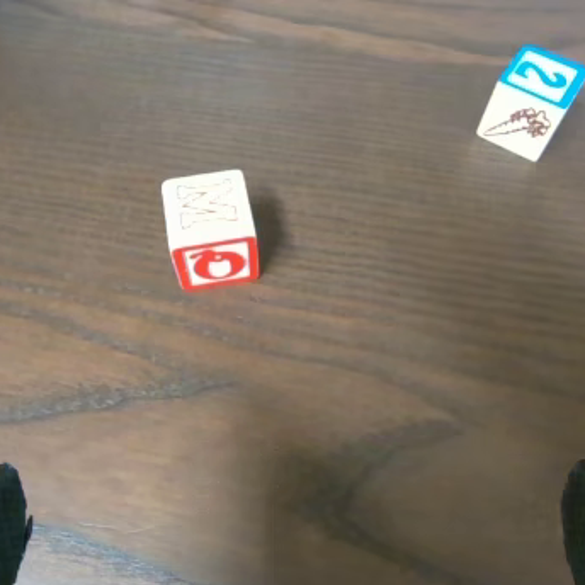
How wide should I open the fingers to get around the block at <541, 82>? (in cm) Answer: 3.0
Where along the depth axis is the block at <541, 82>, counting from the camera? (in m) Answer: 0.222
